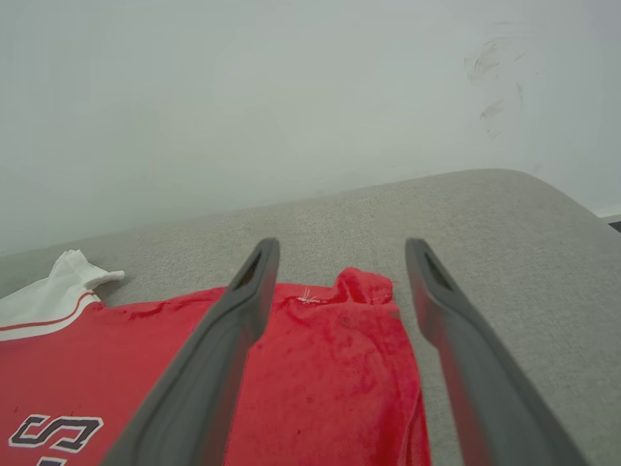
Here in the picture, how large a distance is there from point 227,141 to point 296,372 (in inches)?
18.86

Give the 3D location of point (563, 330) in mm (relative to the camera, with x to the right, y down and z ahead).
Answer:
(186, 72, 215)

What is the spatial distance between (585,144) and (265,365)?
760 mm

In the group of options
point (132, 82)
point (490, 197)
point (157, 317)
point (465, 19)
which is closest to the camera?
point (157, 317)

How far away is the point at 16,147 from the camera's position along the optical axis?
23.89 inches

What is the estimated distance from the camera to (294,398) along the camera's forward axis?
0.215 metres

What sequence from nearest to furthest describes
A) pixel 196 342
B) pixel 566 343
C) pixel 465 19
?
pixel 196 342 → pixel 566 343 → pixel 465 19

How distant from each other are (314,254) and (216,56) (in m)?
0.389

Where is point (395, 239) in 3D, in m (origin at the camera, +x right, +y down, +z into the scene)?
(0.091, 0.007, 0.333)

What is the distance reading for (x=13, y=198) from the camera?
2.194 ft

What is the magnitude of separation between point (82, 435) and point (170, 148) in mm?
494

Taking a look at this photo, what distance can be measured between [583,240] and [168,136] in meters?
0.634

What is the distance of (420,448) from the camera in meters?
0.178

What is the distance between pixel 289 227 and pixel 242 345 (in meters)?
0.321

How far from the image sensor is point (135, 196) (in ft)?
2.176

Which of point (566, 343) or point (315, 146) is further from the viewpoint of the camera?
point (315, 146)

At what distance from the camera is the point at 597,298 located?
0.231 metres

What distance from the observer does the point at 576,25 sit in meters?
0.481

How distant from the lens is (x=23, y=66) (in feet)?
1.738

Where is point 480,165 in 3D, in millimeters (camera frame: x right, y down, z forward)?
(350, -139, 624)

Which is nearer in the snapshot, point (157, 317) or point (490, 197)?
point (157, 317)

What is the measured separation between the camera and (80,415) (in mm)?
237

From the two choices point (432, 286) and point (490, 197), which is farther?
point (490, 197)
